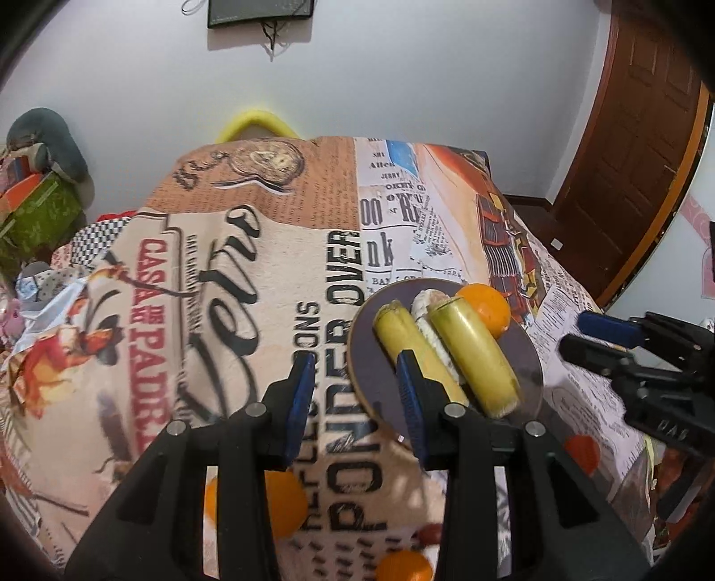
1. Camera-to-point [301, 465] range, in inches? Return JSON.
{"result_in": 6.5}
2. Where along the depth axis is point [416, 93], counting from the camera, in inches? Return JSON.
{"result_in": 40.0}
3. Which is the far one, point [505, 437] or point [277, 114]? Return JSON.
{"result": "point [277, 114]"}
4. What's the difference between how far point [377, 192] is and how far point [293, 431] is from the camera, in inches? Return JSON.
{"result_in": 13.0}
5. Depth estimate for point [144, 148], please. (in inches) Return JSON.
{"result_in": 32.0}
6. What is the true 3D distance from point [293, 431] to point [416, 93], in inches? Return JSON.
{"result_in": 53.8}
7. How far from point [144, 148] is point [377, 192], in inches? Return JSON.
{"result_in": 45.3}
